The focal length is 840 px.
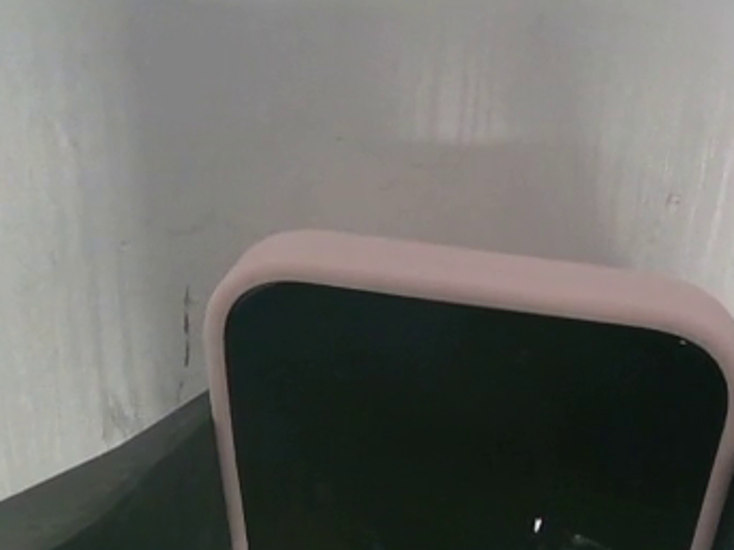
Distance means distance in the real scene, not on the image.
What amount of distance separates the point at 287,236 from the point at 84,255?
0.054 meters

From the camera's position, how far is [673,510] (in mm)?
110

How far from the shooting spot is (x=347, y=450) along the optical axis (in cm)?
11.5

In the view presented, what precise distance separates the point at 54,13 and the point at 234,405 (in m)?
0.069

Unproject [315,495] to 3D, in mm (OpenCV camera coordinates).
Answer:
(-7, 31, 119)

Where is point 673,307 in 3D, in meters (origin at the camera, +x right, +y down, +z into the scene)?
(0.038, 0.004, 0.099)

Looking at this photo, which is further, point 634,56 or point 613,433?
point 634,56

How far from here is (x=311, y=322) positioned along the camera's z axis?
0.108m

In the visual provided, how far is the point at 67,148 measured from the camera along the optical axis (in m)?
0.145

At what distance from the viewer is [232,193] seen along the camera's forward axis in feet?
0.485

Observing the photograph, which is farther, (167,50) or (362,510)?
(167,50)

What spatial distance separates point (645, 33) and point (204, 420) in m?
0.096

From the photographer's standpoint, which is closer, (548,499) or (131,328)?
(548,499)

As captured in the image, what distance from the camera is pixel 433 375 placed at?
0.353 ft

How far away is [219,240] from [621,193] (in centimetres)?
7.3

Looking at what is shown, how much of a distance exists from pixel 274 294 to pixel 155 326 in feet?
0.182

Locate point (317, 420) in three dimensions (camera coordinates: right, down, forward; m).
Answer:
(-0.006, 0.020, 0.114)

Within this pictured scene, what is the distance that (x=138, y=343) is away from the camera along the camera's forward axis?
15.7 cm

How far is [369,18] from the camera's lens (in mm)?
138

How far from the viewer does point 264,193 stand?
14.8 centimetres
